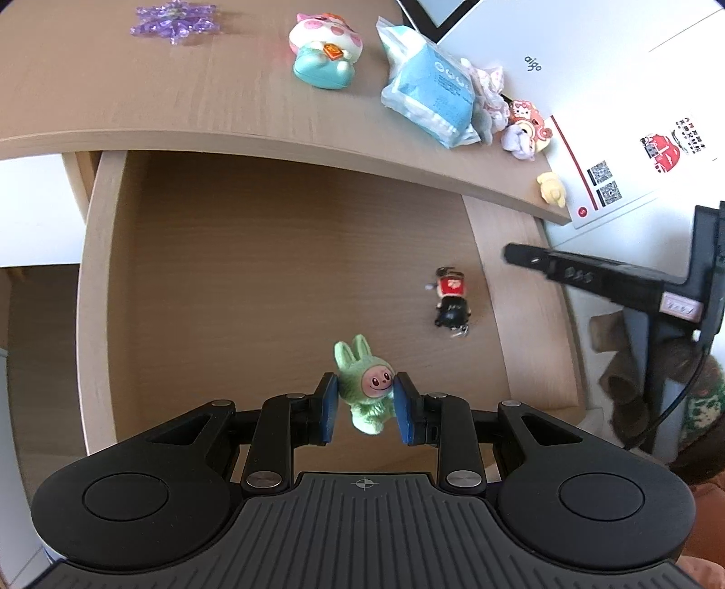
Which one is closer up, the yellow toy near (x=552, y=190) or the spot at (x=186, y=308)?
The spot at (x=186, y=308)
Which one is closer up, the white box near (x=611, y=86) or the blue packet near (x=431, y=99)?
The blue packet
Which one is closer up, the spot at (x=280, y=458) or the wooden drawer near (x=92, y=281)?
The spot at (x=280, y=458)
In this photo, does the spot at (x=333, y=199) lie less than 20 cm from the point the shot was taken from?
No
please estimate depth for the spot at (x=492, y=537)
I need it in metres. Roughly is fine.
0.05 m
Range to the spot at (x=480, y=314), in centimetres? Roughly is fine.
40 cm
